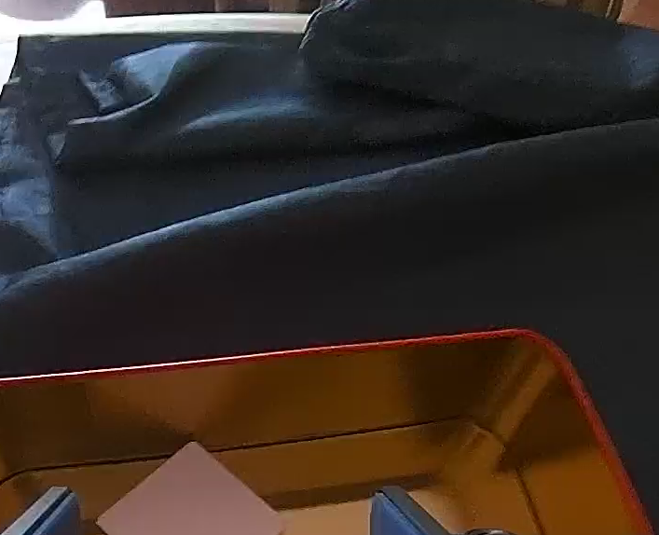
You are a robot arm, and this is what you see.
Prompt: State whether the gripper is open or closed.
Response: It is open.

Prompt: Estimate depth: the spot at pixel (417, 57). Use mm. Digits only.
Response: 399

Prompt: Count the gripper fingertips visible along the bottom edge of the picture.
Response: There are two gripper fingertips visible.

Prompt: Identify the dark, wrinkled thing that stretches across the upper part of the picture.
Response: It is a piece of dark fabric.

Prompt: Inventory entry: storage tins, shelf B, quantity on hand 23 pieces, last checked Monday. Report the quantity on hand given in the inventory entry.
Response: 23 pieces

